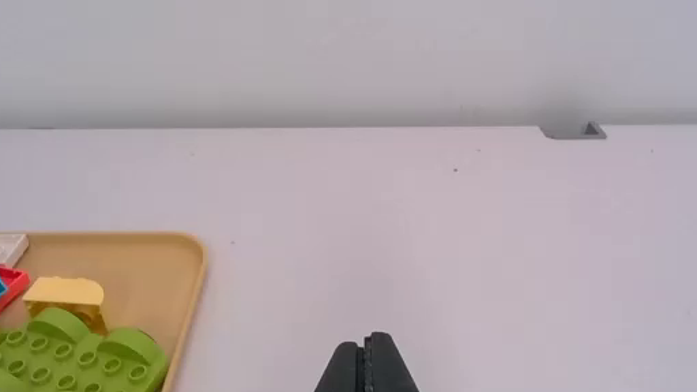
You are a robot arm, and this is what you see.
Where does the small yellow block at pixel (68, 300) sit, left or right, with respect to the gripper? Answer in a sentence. To line up with the small yellow block at pixel (68, 300), the gripper must shift left.
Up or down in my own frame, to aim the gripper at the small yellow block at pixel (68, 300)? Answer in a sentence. To aim directly at the small yellow block at pixel (68, 300), the end effector must shift, in its own frame, down.
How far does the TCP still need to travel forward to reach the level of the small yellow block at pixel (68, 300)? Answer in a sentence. To be level with the small yellow block at pixel (68, 300), the gripper must still advance 17.5 centimeters.
